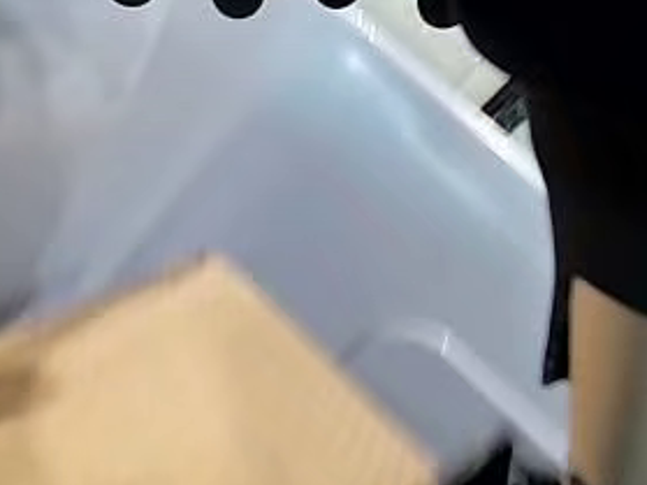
Could you check if the spot at pixel column 592, row 298 is closer to the camera than 3cm? Reply YES or NO.
NO.
The spot at pixel column 587, row 442 is how far from the camera? Roughly is fine.
Looks like 9cm.
Tell me how far into the scene the spot at pixel column 583, row 351 sits, measured from the camera. Roughly is fine.
Close to 8cm.
Can you tell me whether the spot at pixel column 622, row 240 or the spot at pixel column 499, row 451 is closer to the camera?
It's the spot at pixel column 622, row 240.
What's the depth of the spot at pixel column 592, row 284 in this frame? Roughly is fine.
7cm or so.
How far off is the spot at pixel column 638, row 370 from whoever took this picture? Roughly is fine.
The spot at pixel column 638, row 370 sits about 8cm away.
What is the Euclidean distance between the spot at pixel column 622, row 240 and the spot at pixel column 592, row 298? Roughly is fine.
Around 1cm, point to point.
